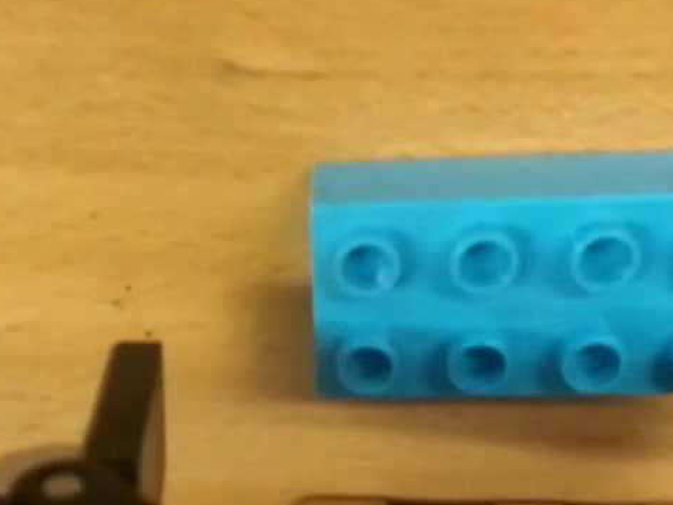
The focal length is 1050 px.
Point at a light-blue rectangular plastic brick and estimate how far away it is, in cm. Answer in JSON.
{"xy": [542, 303], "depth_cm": 15.6}
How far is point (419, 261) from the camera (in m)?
0.154
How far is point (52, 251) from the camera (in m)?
0.177
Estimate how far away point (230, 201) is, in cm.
17.1
